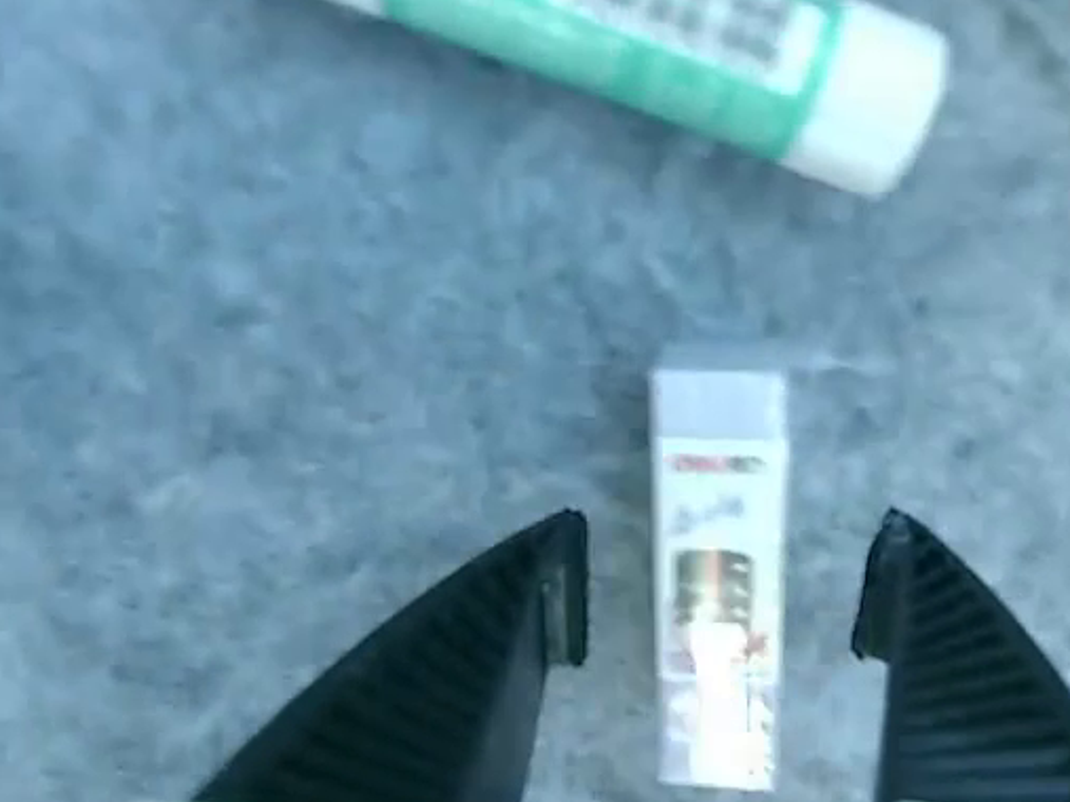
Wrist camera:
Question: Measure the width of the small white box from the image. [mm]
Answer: 16mm

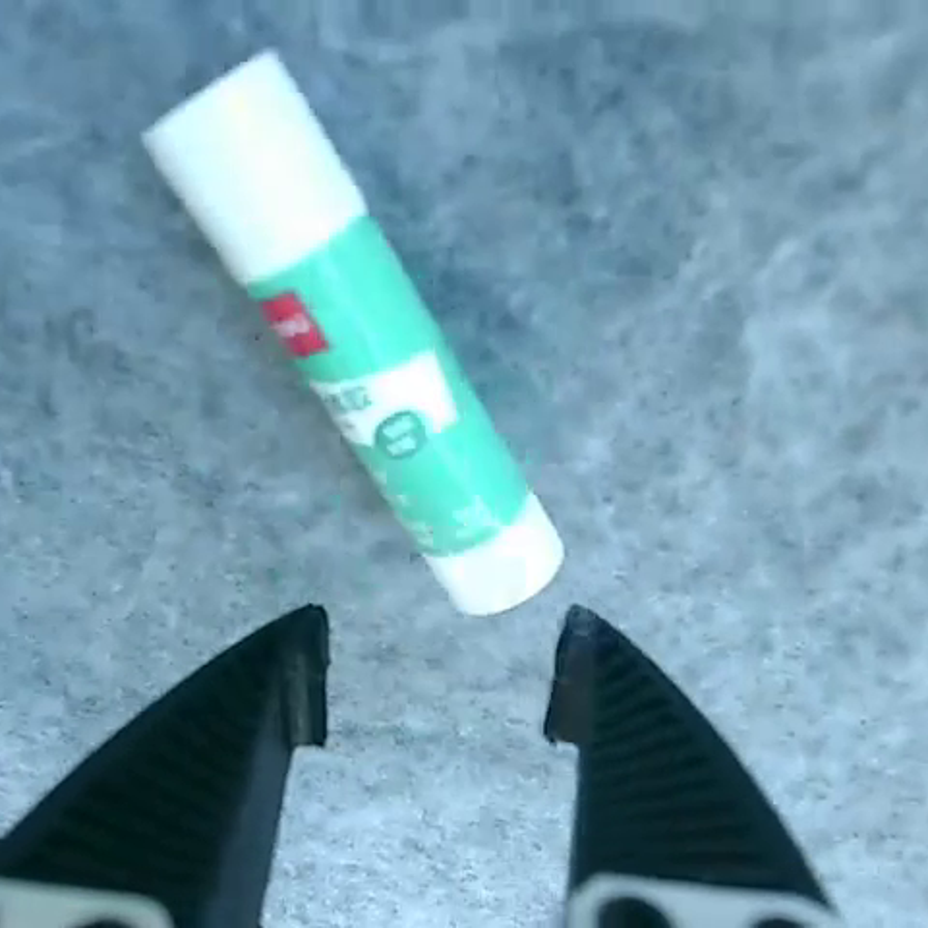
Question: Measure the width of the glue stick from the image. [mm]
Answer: 19mm

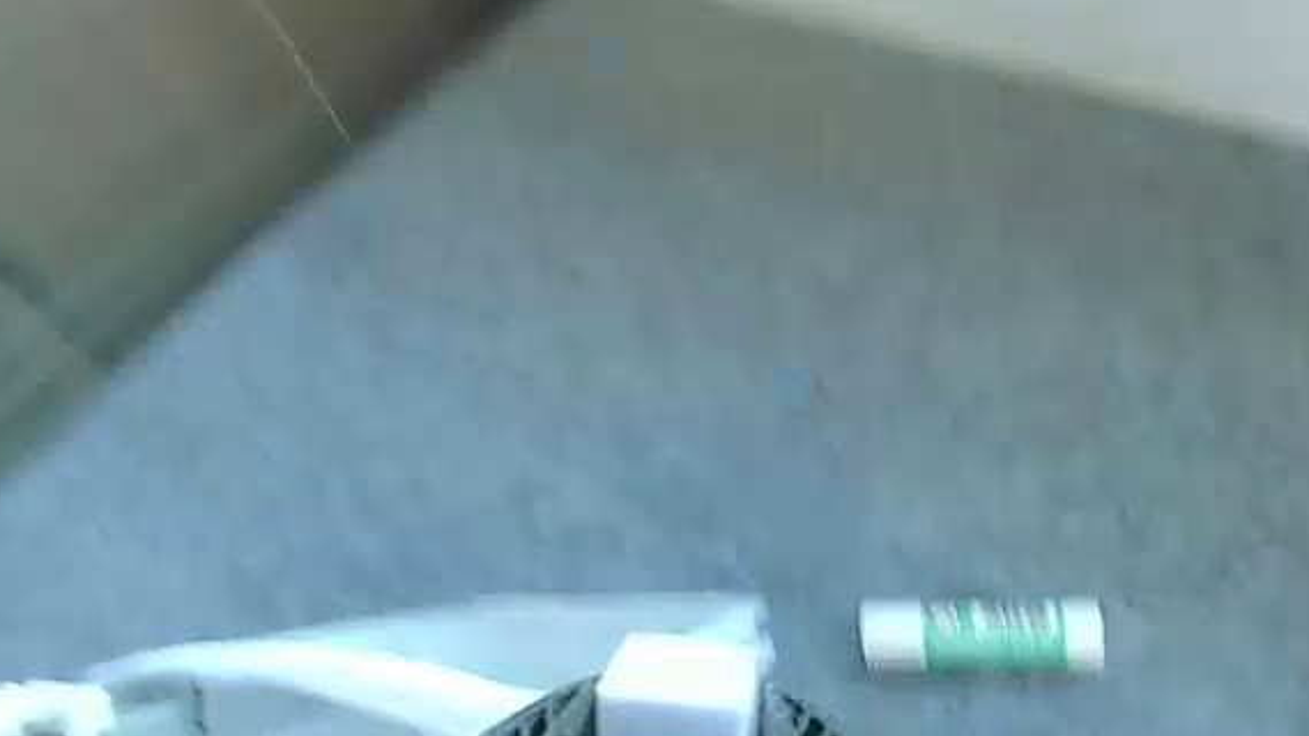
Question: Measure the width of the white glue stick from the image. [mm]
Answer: 26mm

